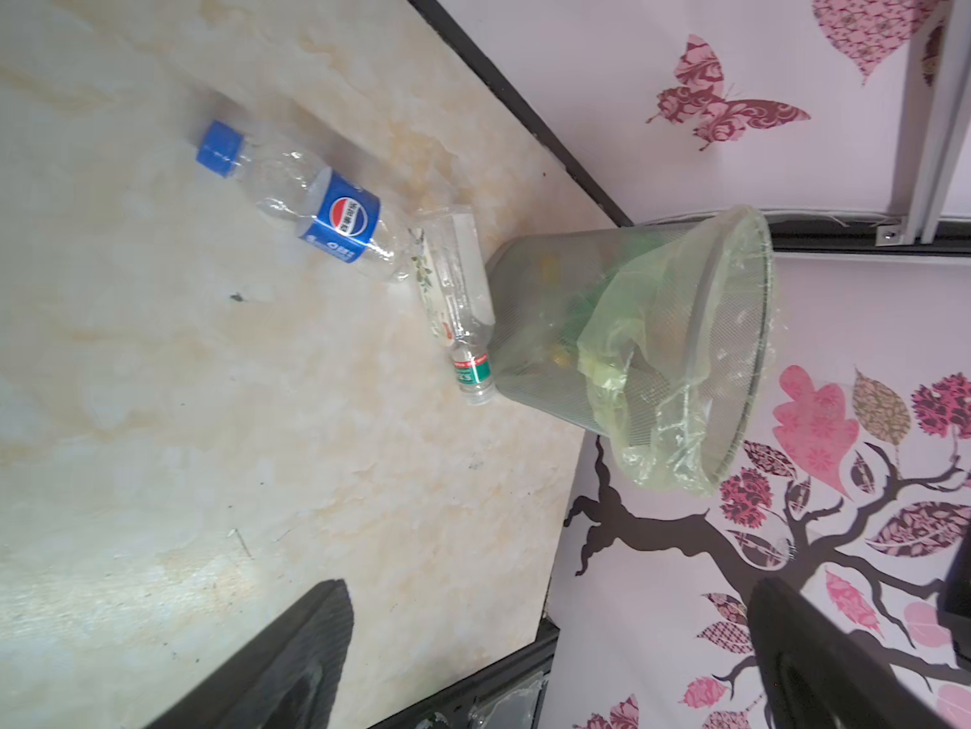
Q: in the gripper frame, how should the end effector translate to align with the Pepsi bottle at (x=339, y=218)? Roughly is fine.
=> 155 mm left; 35 mm up
Guess how far the Pepsi bottle at (x=339, y=218) is from the lens. Roughly is fine.
=> 324 mm
